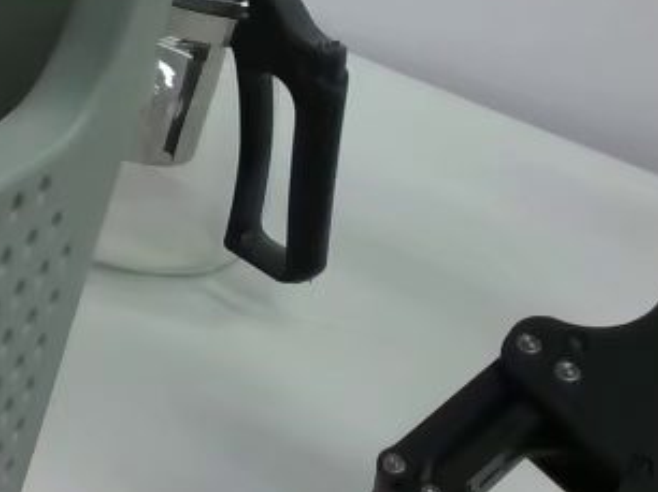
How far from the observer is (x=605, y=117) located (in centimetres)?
89.0

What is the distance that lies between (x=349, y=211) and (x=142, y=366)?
8.49 inches

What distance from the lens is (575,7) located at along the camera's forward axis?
2.855 feet

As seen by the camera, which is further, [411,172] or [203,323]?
[411,172]

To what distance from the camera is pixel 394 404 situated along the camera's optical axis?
1.597ft

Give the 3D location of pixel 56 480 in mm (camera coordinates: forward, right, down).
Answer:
(380, -80, 70)

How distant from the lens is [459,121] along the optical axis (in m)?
0.84

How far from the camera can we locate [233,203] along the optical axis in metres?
0.51

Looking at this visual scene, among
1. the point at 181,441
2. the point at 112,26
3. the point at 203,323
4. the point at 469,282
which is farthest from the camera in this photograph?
the point at 469,282

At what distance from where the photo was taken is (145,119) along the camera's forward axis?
1.639 feet

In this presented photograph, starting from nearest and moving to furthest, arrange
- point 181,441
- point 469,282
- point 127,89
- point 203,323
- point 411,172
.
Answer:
point 127,89 → point 181,441 → point 203,323 → point 469,282 → point 411,172

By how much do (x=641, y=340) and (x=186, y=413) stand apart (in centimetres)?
19.1

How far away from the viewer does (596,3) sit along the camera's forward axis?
0.87 m

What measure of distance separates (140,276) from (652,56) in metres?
0.47

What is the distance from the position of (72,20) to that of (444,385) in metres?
0.34

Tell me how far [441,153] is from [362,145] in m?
0.06

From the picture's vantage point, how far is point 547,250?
0.68 metres

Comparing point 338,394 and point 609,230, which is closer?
point 338,394

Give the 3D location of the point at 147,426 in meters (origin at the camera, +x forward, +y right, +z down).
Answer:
(0.420, -0.059, 0.059)

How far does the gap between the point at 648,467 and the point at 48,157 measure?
0.15 m

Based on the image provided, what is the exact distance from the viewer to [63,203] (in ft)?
0.74

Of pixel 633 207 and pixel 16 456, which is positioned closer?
pixel 16 456

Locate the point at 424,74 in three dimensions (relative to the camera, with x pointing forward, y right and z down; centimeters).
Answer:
(91.3, 6.5, -11.8)
